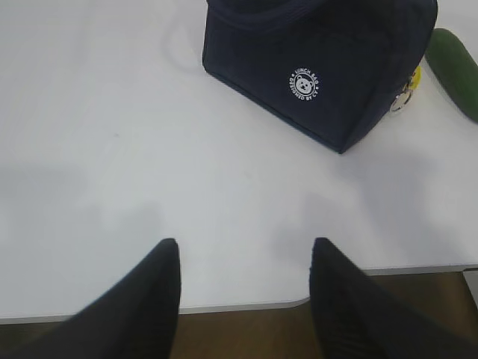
How far must the end effector move forward until its tips are level with the small white logo at (302, 81)?
A: 26.2 cm
B: 49.0 cm
Answer: A
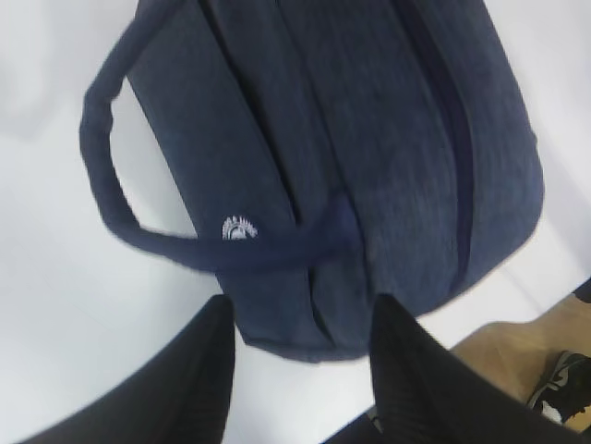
How far must the end effector move forward until its tips are level with the lunch bag at (347, 141)?
A: 3.4 cm
B: 7.1 cm
C: 1.6 cm
Answer: B
